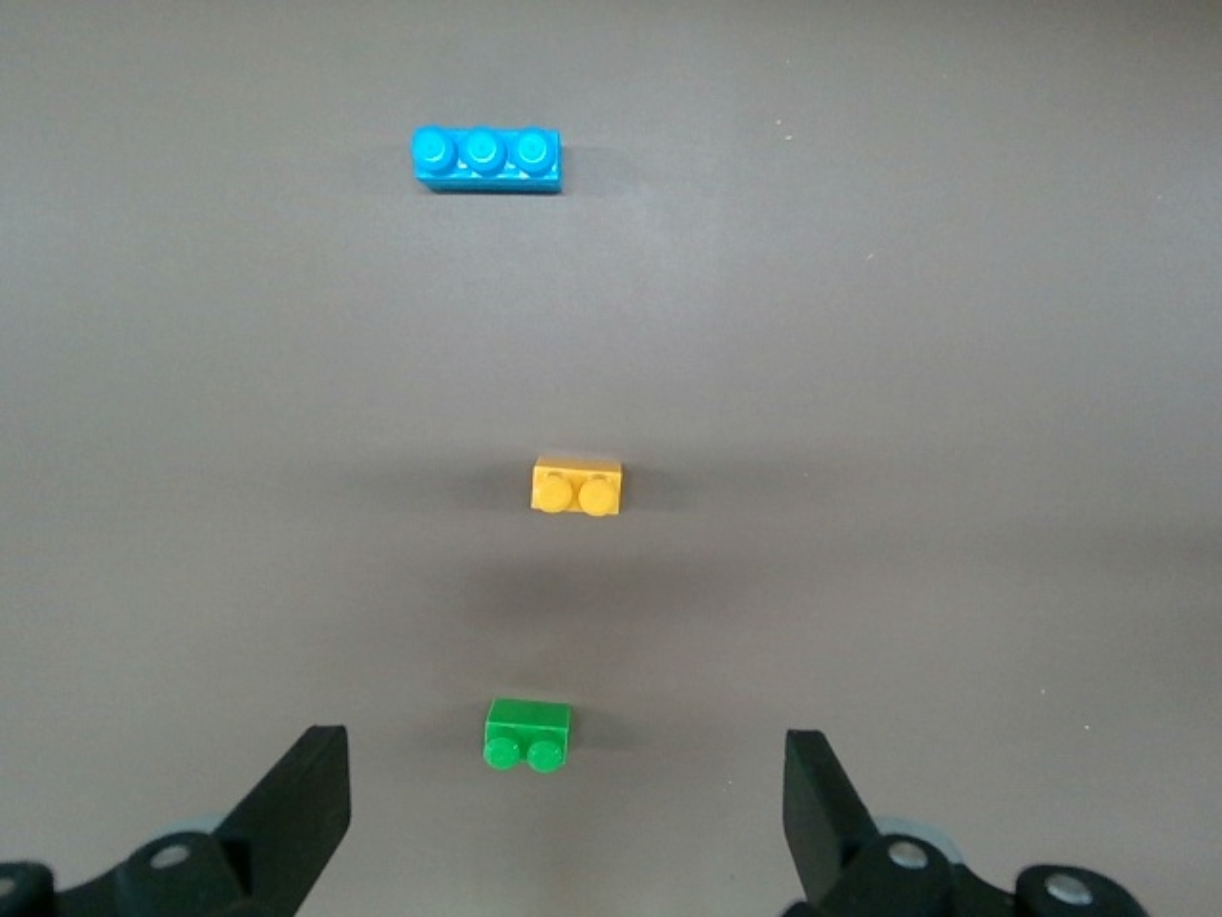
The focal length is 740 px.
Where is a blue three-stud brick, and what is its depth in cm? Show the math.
Pixel: (516, 161)
Edge pixels: (415, 159), (560, 159)
Apparent size = 560 - 415 = 145 px
Actual size: about 9.3 cm
Distance = focal length * actual size / apparent size = 740 * 9.3 / 145 = 47.5 cm
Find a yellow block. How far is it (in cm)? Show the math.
Pixel: (566, 486)
Edge pixels: (534, 484), (620, 490)
Apparent size = sqrt((620 - 534)^2 + (490 - 484)^2) = 86 px
Actual size: about 6.0 cm
Distance = focal length * actual size / apparent size = 740 * 6.0 / 86 = 51.6 cm
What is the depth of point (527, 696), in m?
0.596
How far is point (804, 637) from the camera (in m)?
0.591
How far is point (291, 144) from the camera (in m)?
0.508
